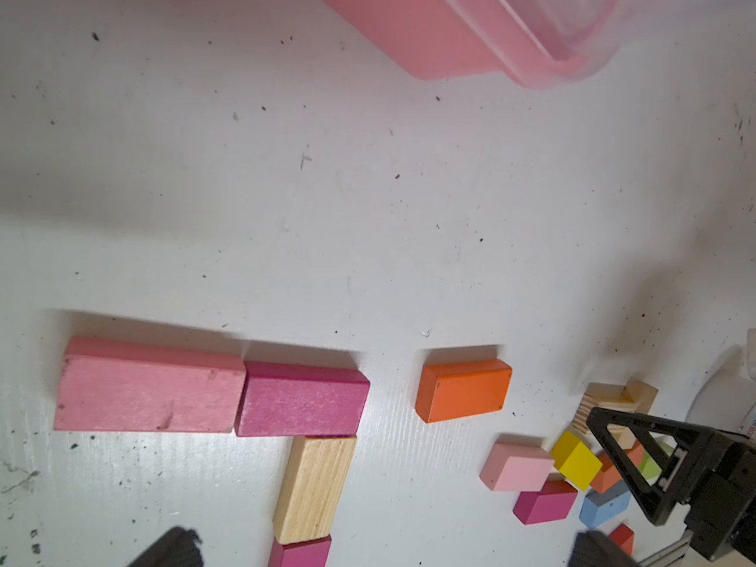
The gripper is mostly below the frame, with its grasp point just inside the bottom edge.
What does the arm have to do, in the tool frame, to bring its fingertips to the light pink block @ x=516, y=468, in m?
The gripper should go 0.094 m to the right, 0.129 m down and 0.152 m forward.

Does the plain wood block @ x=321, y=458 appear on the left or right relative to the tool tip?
Confirmed: left.

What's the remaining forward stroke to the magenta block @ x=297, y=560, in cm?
About 7.5 cm along the axis.

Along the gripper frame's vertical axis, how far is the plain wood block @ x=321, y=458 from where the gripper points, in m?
It's 0.058 m down in the gripper's frame.

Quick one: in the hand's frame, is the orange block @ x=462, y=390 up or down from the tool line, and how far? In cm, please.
The up/down move of the end effector in its own frame that lines it up with the orange block @ x=462, y=390 is 4.8 cm down.

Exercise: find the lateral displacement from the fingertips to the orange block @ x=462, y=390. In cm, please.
Close to 4.4 cm to the right.

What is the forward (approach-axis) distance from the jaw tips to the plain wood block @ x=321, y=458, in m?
0.088 m from the fingertips.

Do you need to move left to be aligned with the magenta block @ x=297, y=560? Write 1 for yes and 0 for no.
1

